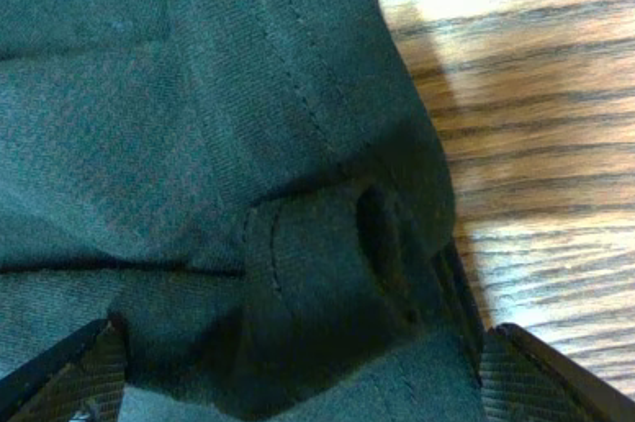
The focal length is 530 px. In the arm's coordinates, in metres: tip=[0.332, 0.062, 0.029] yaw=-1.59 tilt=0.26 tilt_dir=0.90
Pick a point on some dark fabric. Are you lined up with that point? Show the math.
Dark fabric: at (118, 136)
Where the gripper would land: (309, 325)
Gap right in the picture ≈ -0.049 m
Gap up in the picture ≈ 0.031 m
Picture right, in the arm's axes = (cos(yaw), sin(yaw)) = (cos(-1.59), sin(-1.59)) = (-0.019, -1.000)
Picture up, in the arm's axes = (-sin(yaw), cos(yaw)) = (1.000, -0.019)
Move = gap right × picture right + gap up × picture up = -0.049 × (-0.019, -1.000) + 0.031 × (1.000, -0.019) = (0.032, 0.048) m
Goal = tip + move = (0.332, 0.062) + (0.032, 0.048) = (0.364, 0.110) m
Distance to move = √(0.032² + 0.048²) = 0.058 m
Lined up (within 0.02 m)? 0.058 ≥ 0.02, so no
